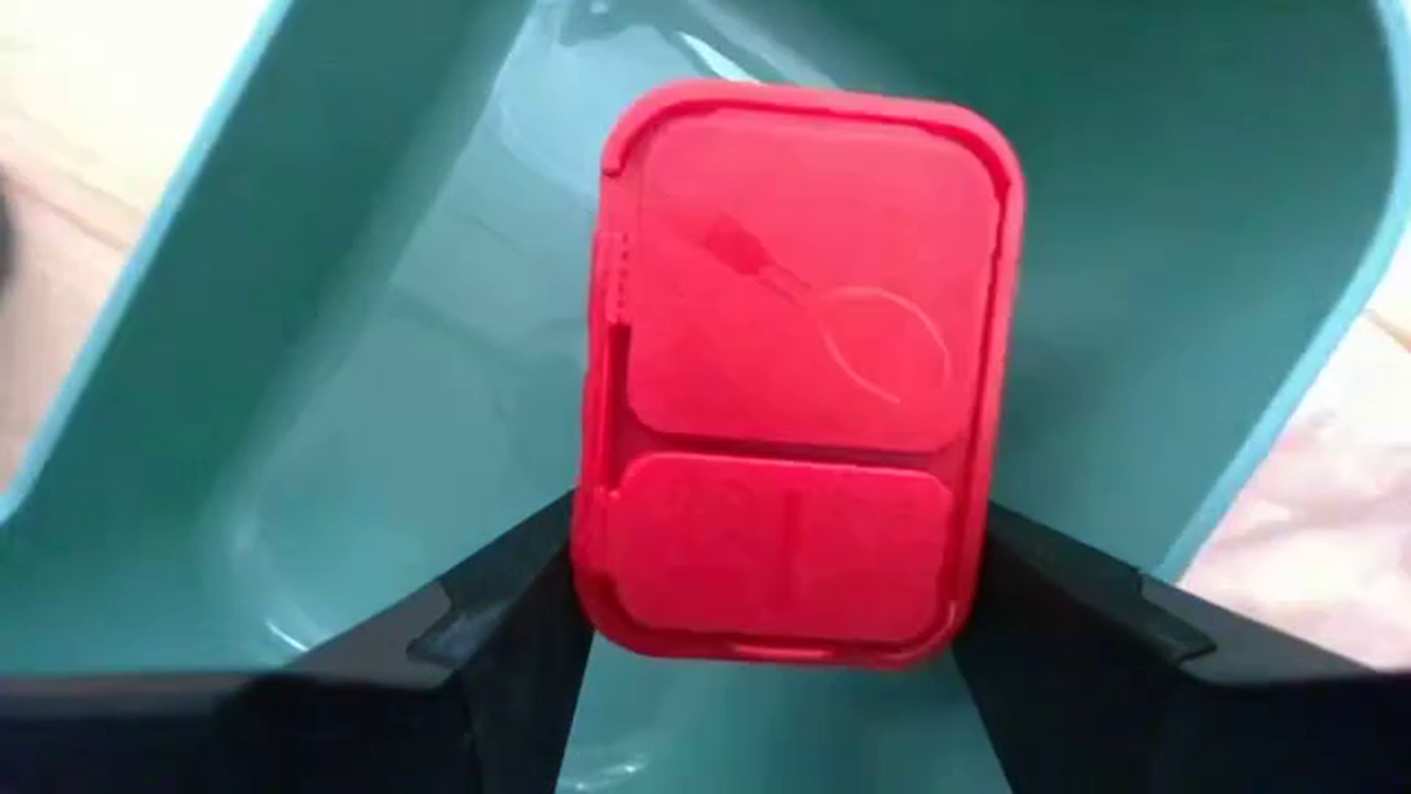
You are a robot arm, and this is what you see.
- the small red tin how wide
- ~4.6 centimetres.
